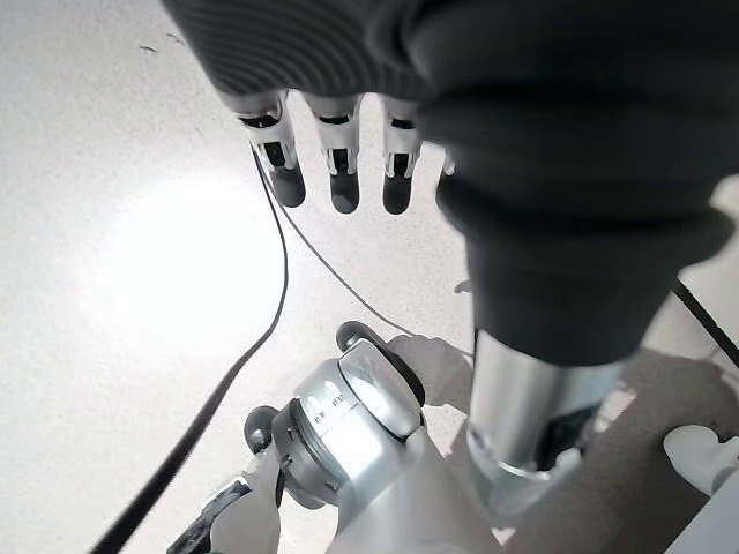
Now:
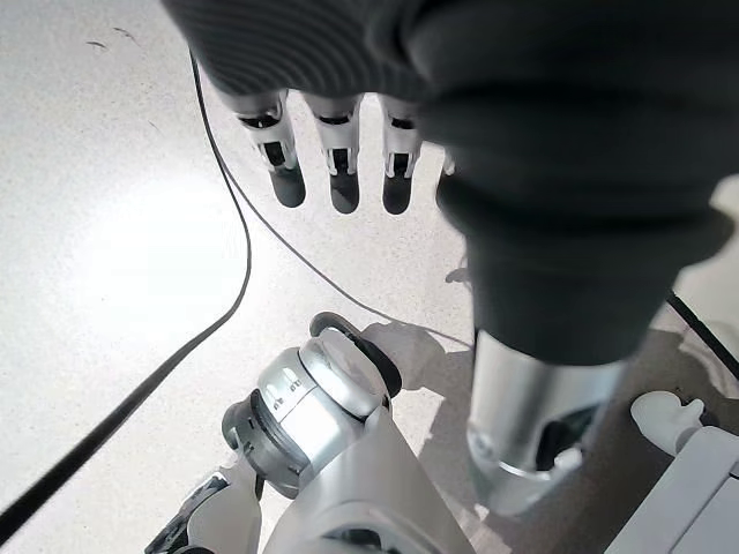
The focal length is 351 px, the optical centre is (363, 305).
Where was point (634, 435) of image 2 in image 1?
[667, 471]
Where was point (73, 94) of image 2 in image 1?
[123, 96]
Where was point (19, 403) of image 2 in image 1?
[51, 391]
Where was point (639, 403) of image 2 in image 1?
[672, 437]
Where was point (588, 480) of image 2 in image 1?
[613, 512]
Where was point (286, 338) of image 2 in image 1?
[312, 345]
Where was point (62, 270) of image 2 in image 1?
[102, 265]
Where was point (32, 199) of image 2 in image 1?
[79, 194]
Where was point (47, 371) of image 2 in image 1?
[81, 361]
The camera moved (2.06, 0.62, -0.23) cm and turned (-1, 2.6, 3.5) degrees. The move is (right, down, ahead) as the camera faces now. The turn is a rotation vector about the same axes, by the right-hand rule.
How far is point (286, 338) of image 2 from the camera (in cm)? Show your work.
Match in image 1: (312, 345)
Lens distortion: small
With the camera's turn undone = (312, 345) rotated by (1, -2.6, -3.5) degrees = (298, 343)
Parallax in x = 298 − 286 = 12 px
Pixels from centre = 298 − 363 = -65 px
Depth = (focal length × move right − pixels from centre × move ahead) / parallax = (351 × 2.06 − (-65) × (-0.23)) / 12 = (723.06 − 14.95) / 12 = 708.11 / 12 = 59.0 cm
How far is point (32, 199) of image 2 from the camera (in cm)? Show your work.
Match in image 1: (79, 194)
Lens distortion: small
With the camera's turn undone = (79, 194) rotated by (1, -2.6, -3.5) degrees = (43, 202)
Parallax in x = 43 − 32 = 11 px
Pixels from centre = 43 − 363 = -320 px
Depth = (focal length × move right − pixels from centre × move ahead) / parallax = (351 × 2.06 − (-320) × (-0.23)) / 11 = (723.06 − 73.6) / 11 = 649.46 / 11 = 59.0 cm
